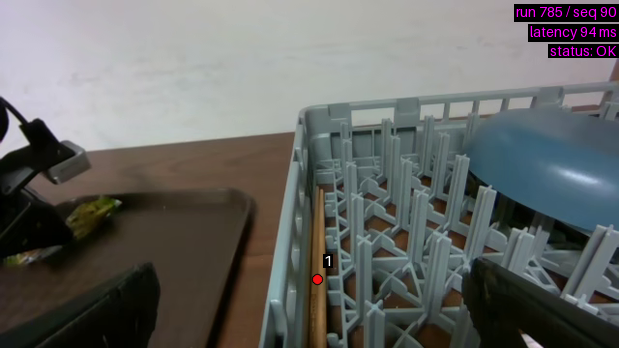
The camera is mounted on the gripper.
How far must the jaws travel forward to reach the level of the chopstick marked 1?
About 135 mm
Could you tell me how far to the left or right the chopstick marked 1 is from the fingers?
Right by 8 mm
